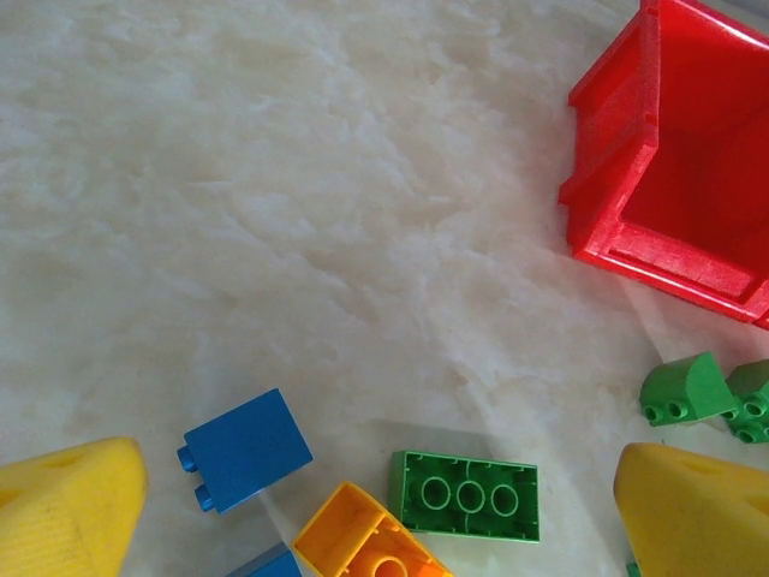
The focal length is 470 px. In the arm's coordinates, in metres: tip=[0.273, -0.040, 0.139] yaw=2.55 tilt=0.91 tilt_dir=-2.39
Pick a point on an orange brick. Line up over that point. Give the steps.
Orange brick: pixel (359, 543)
Going straight down, the gripper lands at: (296, 486)
Offset right in the picture ≈ 0.018 m
Offset up in the picture ≈ -0.019 m
Picture right, in the arm's axes = (cos(yaw), sin(yaw)) = (cos(2.55), sin(2.55)) = (-0.830, 0.558)
Picture up, in the arm's axes = (-sin(yaw), cos(yaw)) = (-0.558, -0.830)
Move = offset right × picture right + offset up × picture up = 0.018 × (-0.830, 0.558) + (-0.019) × (-0.558, -0.830) = (-0.004, 0.026) m
Goal = tip + move = (0.273, -0.040) + (-0.004, 0.026) = (0.269, -0.014) m
Distance to move = √((-0.004)² + 0.026²) = 0.026 m
Lined up to begin with (within 0.02 m)? 0.026 ≥ 0.02, so no
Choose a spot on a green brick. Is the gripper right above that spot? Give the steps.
Green brick: pixel (756, 403)
Going straight down, the gripper lands at: (296, 486)
Offset right in the picture ≈ 0.239 m
Offset up in the picture ≈ 0.045 m
Picture right, in the arm's axes = (cos(yaw), sin(yaw)) = (cos(2.55), sin(2.55)) = (-0.830, 0.558)
Picture up, in the arm's axes = (-sin(yaw), cos(yaw)) = (-0.558, -0.830)
Move = offset right × picture right + offset up × picture up = 0.239 × (-0.830, 0.558) + 0.045 × (-0.558, -0.830) = (-0.223, 0.096) m
Goal = tip + move = (0.273, -0.040) + (-0.223, 0.096) = (0.050, 0.056) m
Distance to move = √((-0.223)² + 0.096²) = 0.243 m
Lined up (within 0.02 m)? 0.243 ≥ 0.02, so no
